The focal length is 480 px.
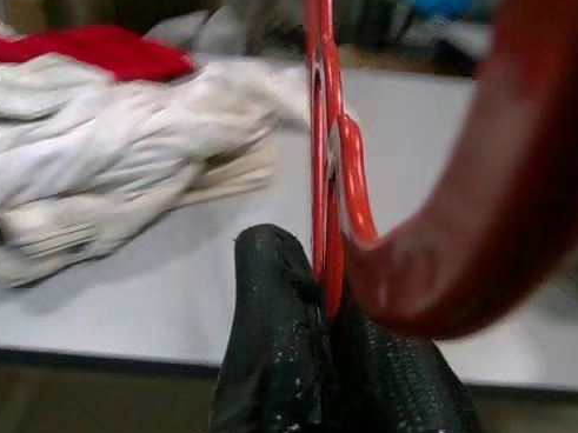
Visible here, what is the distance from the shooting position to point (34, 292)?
0.956 feet

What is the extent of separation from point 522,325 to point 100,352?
0.857 ft

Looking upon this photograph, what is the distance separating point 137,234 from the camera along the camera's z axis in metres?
0.354

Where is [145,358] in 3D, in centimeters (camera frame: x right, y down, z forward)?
(-7.9, 7.8, 26.0)

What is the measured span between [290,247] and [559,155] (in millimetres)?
43

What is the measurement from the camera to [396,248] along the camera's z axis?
0.069 m

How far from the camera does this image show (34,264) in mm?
282

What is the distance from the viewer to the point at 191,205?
1.300ft

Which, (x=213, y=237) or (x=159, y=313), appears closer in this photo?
(x=159, y=313)

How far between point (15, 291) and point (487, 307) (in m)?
0.304

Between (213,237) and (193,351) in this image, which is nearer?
(193,351)

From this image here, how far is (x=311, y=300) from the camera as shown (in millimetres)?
72

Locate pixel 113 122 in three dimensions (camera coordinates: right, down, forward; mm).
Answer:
(-119, -64, 326)

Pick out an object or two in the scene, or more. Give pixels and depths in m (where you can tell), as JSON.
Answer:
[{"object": "red wire", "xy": [320, 126]}, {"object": "hook", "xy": [542, 162], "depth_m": 0.049}]

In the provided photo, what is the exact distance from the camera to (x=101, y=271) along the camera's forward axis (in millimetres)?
316

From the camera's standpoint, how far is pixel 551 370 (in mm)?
282

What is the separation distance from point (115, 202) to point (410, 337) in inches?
11.40
